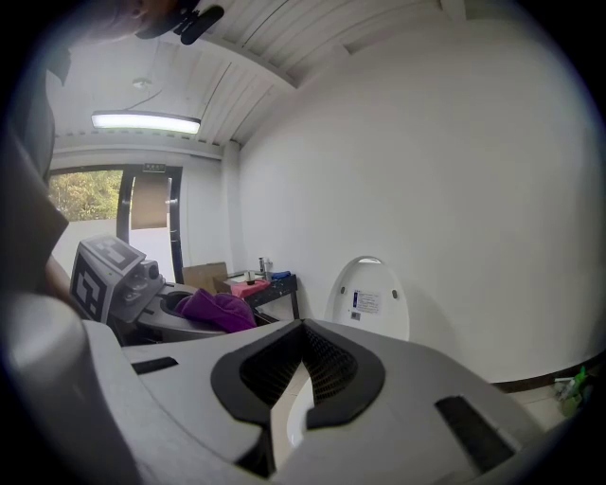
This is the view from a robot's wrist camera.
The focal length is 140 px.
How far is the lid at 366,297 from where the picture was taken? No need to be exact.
Roughly 0.6 meters.
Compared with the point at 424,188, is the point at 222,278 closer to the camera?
No.
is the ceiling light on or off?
On
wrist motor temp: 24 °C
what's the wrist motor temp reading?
24 °C
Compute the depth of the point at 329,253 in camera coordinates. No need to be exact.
Roughly 1.0 meters.
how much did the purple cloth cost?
Can't tell the purple cloth's price from a photo.
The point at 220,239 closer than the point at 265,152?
No.
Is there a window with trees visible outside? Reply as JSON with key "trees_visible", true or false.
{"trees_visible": true}
